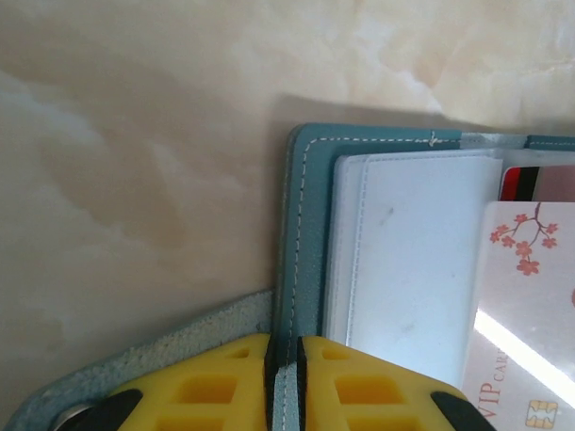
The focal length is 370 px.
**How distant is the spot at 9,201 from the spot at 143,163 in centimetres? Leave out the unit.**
2.2

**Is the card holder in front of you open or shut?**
The card holder is open.

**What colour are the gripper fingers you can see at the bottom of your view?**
The gripper fingers are yellow with black parts.

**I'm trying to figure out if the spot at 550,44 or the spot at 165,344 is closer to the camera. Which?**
spot at 165,344

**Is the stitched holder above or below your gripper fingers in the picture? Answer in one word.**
Above

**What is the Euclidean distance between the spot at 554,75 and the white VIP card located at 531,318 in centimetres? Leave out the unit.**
8.9

